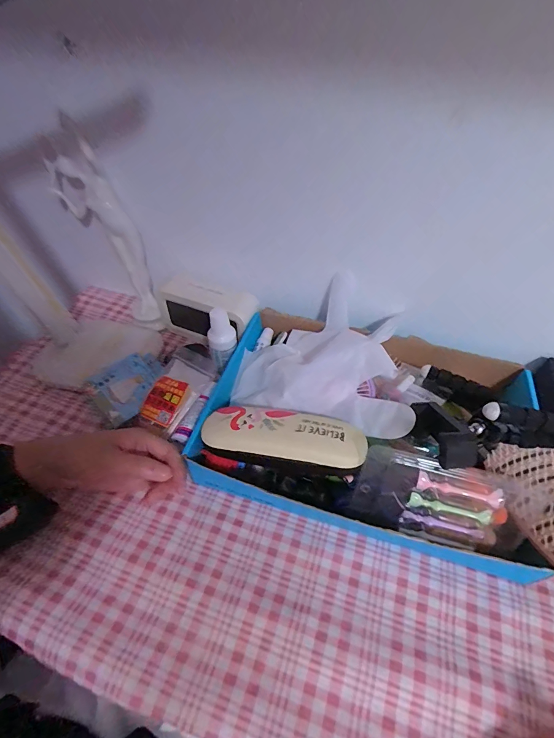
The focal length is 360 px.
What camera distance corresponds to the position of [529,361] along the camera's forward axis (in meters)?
0.435

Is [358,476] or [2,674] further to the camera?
[2,674]

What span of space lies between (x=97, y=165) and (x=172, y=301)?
17.1cm

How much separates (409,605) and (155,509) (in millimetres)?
249

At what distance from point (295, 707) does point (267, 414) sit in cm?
22.4

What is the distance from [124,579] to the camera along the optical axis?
319 millimetres

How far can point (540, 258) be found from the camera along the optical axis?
359 millimetres

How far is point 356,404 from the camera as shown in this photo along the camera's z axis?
1.222ft

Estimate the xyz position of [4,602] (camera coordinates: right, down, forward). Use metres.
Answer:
(-0.226, 0.194, 0.300)

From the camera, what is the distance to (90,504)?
365mm

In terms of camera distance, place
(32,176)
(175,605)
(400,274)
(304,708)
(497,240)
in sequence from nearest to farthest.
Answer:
(304,708), (175,605), (497,240), (400,274), (32,176)

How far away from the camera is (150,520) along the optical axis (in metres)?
0.354

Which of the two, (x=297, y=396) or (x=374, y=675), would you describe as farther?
(x=297, y=396)

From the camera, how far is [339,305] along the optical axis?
17.33 inches

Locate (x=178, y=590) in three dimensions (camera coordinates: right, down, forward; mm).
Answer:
(-86, 193, 315)

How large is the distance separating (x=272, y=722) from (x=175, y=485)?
18.5 cm

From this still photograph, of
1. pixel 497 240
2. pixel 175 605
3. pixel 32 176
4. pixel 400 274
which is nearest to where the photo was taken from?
pixel 175 605

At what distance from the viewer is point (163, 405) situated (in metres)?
0.387

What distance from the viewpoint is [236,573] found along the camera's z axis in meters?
0.324

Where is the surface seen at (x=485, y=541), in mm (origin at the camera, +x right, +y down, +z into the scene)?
(179, 148, 310)

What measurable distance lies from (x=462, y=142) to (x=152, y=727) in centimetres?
65.3

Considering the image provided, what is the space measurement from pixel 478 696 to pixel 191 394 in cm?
34.5

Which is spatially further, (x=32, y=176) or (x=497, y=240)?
(x=32, y=176)
